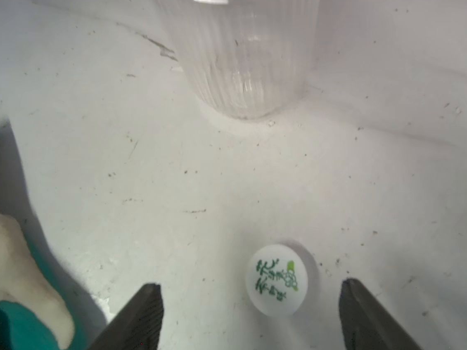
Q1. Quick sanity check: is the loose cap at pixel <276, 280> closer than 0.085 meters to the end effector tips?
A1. Yes

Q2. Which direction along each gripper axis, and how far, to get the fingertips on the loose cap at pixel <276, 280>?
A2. Right 0.012 meters, down 0.027 meters and forward 0.027 meters

